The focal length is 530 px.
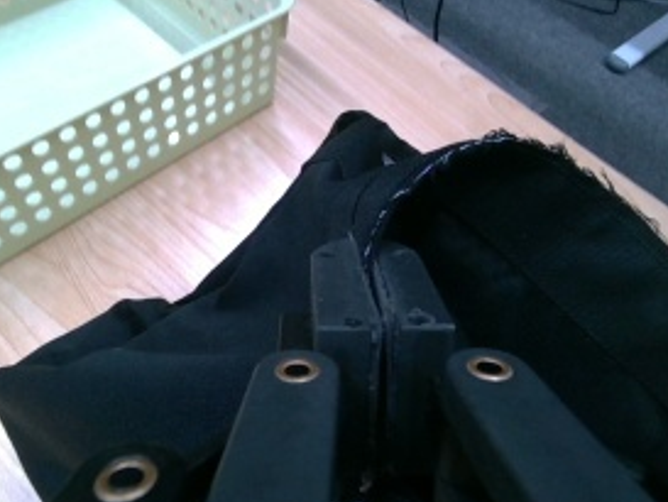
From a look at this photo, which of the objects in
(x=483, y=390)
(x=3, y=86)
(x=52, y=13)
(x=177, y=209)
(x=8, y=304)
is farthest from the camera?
(x=52, y=13)

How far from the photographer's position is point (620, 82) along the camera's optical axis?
1493mm

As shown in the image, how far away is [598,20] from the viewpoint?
64.36 inches

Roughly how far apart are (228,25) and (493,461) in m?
0.383

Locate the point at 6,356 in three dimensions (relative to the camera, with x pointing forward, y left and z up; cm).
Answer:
(27.4, 17.3, -5.6)

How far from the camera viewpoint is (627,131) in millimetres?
1398

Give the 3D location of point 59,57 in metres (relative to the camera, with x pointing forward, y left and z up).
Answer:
(0.388, 0.206, 0.146)

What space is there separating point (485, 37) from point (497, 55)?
0.074 meters

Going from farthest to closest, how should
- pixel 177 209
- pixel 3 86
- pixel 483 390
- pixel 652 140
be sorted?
pixel 652 140
pixel 3 86
pixel 177 209
pixel 483 390

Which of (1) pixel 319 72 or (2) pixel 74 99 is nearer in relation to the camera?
(2) pixel 74 99

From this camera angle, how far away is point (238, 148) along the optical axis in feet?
1.196

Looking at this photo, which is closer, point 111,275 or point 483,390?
point 483,390

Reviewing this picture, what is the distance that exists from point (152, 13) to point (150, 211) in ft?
0.635

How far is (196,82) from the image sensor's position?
307 mm

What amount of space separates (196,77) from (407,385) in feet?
0.885

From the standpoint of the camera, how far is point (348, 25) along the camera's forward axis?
44.5 cm

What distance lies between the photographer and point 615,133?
138.9cm

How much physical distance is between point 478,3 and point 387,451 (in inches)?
69.66

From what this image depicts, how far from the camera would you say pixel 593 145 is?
4.448 ft

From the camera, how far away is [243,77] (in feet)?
1.108

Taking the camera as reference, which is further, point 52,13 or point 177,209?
point 52,13

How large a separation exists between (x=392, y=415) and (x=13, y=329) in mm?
273

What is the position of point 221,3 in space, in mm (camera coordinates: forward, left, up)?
(372, 80, 176)
